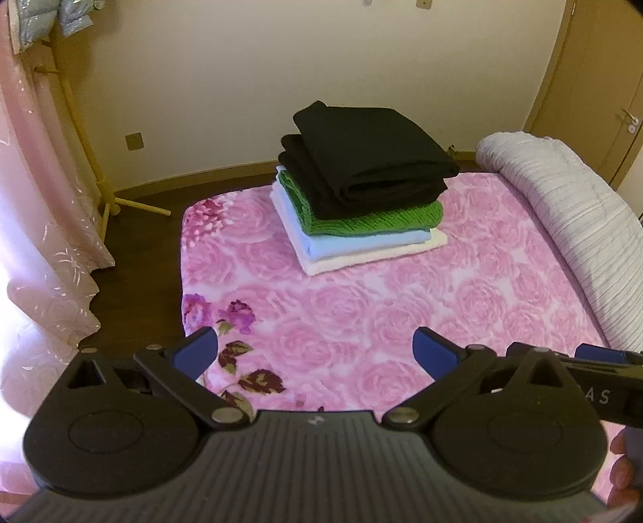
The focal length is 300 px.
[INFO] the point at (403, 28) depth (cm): 105.0
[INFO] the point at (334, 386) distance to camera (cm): 44.7
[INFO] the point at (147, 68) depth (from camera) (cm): 92.1
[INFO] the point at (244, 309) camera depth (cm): 49.8
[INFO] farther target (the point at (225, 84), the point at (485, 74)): point at (485, 74)
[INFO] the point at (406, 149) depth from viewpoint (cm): 43.3
